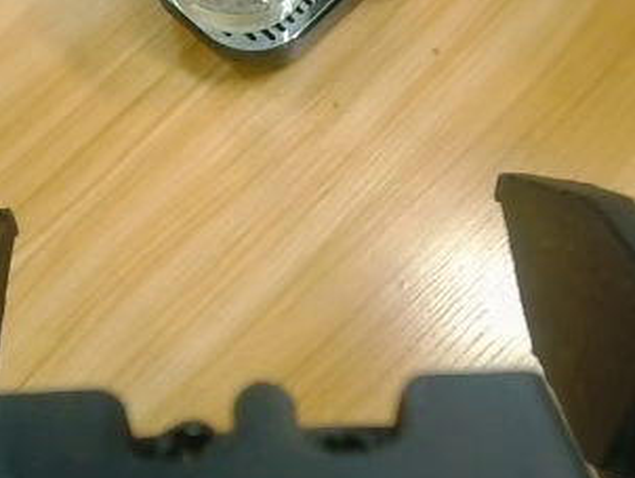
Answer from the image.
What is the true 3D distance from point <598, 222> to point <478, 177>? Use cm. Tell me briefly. Straight line: 20.4 cm.
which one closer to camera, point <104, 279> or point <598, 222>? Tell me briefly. Point <598, 222>, it seems.
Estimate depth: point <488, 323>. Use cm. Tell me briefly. 28.0 cm, roughly.
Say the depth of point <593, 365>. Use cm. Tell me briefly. 9.6 cm from the camera.
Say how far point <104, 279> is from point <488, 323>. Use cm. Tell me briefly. I'd say 17.0 cm.
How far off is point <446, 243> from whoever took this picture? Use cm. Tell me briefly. 28.8 cm or so.
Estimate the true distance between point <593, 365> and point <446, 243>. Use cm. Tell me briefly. About 19.3 cm.
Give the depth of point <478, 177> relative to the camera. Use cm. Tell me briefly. Looks like 29.7 cm.
